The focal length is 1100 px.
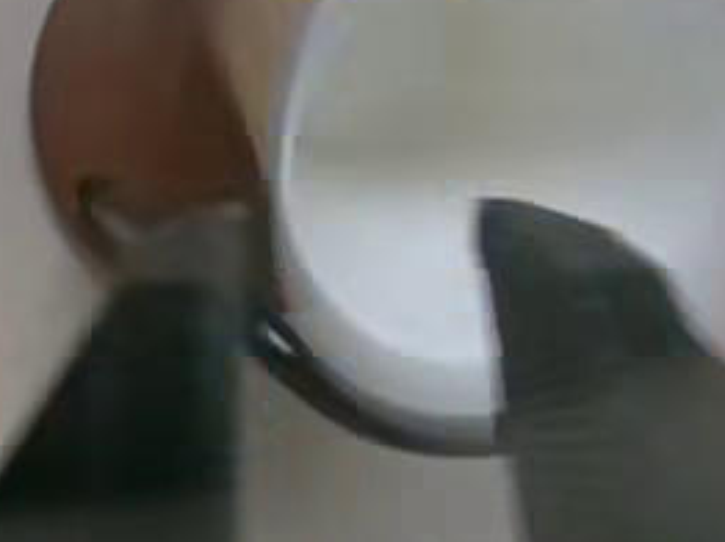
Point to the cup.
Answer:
(535, 153)

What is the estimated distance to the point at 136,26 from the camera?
0.799 ft

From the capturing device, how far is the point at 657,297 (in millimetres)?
84

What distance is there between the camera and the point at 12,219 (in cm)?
24.8

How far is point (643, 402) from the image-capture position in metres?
0.074

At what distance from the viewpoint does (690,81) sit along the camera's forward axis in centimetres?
15.0

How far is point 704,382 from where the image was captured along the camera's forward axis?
7.7cm
